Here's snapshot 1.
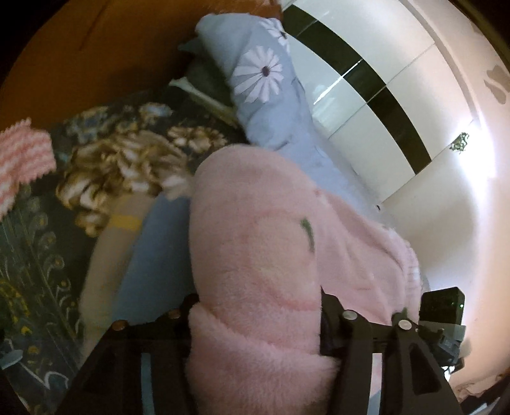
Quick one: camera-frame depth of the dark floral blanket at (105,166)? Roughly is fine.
188 millimeters

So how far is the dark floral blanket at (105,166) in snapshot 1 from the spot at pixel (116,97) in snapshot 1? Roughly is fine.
208 millimeters

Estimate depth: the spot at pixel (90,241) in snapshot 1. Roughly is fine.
137 millimeters

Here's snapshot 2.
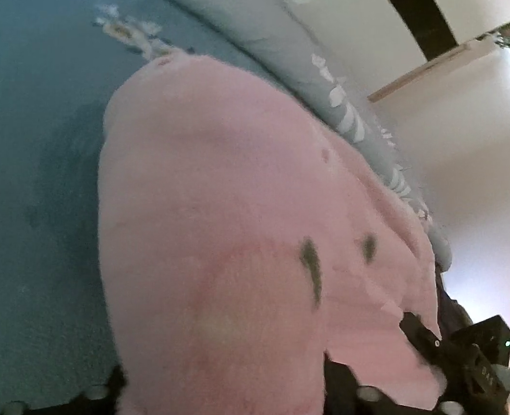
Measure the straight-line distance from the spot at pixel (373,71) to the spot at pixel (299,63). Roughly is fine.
1531 millimeters

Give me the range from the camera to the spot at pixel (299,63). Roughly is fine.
463 millimeters

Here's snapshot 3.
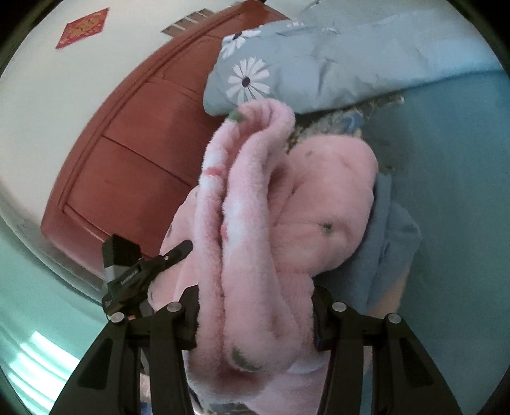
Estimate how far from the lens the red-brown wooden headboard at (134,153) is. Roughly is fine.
499 millimeters

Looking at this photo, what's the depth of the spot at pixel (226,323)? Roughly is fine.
72 millimeters

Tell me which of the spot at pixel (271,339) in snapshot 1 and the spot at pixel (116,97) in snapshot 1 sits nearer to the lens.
the spot at pixel (271,339) in snapshot 1

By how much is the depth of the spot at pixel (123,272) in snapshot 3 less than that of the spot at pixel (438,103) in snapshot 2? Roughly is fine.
2296 millimeters

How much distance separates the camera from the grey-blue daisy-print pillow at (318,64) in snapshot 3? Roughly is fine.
325 millimeters

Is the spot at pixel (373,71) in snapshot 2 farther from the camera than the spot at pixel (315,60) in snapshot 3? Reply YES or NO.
YES

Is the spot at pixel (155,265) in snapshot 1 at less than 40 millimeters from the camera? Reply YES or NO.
NO

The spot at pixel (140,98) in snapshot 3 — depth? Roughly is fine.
498 millimeters

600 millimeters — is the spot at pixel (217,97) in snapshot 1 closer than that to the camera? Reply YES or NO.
YES

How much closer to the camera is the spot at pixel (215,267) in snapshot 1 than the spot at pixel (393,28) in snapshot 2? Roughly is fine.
1340 millimeters

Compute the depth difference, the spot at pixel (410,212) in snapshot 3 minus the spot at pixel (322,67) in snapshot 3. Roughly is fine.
-167 millimeters

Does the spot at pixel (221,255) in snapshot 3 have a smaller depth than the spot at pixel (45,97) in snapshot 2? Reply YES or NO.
YES

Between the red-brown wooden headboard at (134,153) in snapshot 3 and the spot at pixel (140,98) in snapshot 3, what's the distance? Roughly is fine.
212 millimeters

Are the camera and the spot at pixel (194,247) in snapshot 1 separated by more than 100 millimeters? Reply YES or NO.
NO

